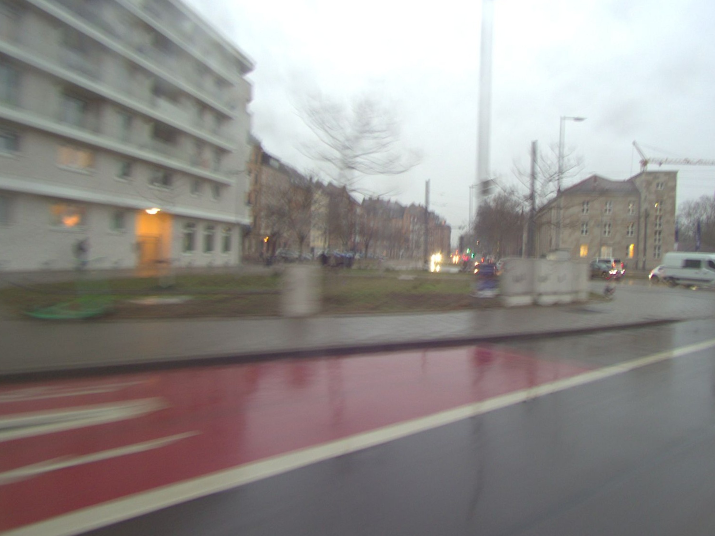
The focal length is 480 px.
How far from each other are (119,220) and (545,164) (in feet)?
84.2

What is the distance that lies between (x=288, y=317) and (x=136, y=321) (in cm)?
288

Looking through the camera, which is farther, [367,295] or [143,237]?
[143,237]

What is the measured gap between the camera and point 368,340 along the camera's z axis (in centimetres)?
836

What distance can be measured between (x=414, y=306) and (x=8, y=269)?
21.0 m

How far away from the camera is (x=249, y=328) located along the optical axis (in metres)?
9.15

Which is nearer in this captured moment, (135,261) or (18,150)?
(18,150)

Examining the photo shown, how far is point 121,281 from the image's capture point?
2118cm

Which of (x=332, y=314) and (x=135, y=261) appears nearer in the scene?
(x=332, y=314)

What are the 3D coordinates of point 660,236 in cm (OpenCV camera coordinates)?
(4877, -488, 7306)

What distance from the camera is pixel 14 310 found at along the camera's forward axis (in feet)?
33.6

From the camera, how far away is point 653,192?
7291cm

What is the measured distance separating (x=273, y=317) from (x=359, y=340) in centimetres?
280

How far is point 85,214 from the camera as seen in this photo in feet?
92.5

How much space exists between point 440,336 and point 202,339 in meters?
4.17

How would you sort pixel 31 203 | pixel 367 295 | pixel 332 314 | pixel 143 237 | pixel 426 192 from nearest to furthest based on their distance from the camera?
pixel 332 314, pixel 367 295, pixel 31 203, pixel 143 237, pixel 426 192

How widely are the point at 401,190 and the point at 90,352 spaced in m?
8.69

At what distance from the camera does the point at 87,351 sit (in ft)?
23.6

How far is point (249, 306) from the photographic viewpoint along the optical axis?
12398 millimetres

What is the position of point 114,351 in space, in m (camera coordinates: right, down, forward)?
(-3.50, 1.17, 7.16)

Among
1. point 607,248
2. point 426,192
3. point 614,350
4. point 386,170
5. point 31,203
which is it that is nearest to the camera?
point 614,350

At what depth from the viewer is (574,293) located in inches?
603

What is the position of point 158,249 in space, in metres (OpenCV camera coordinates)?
(-14.34, -1.29, 35.61)
